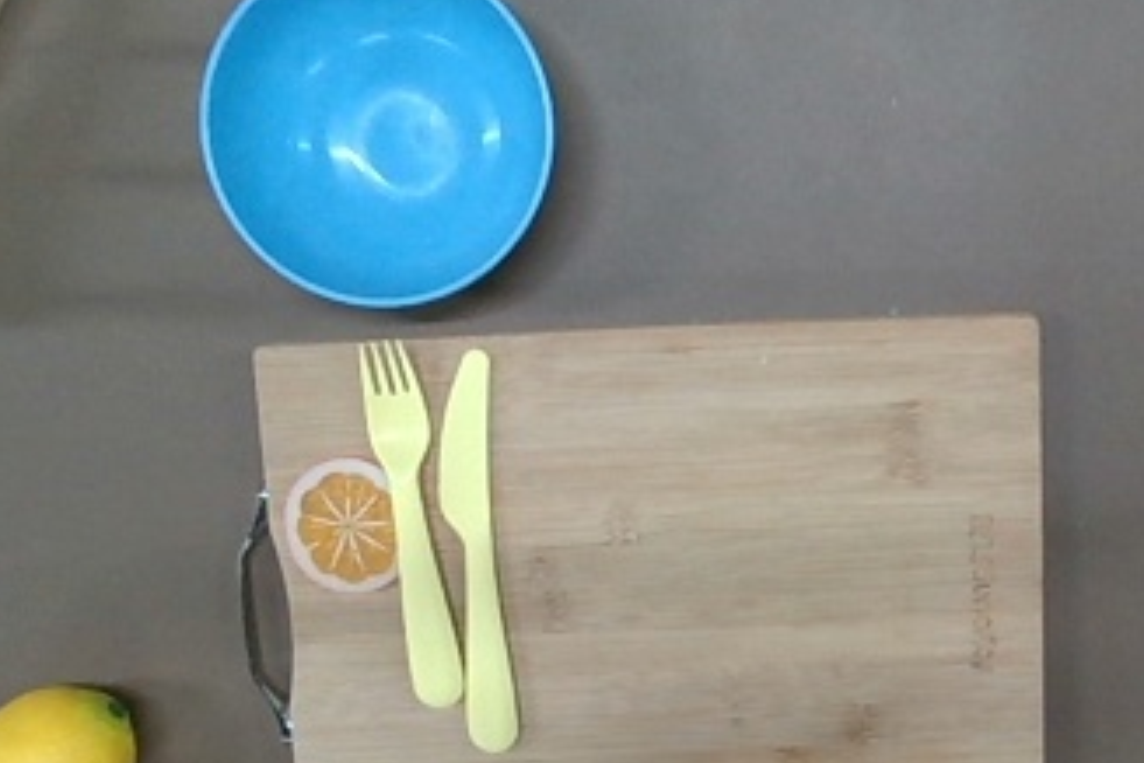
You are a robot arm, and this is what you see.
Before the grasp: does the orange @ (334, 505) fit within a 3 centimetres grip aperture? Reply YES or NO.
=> NO
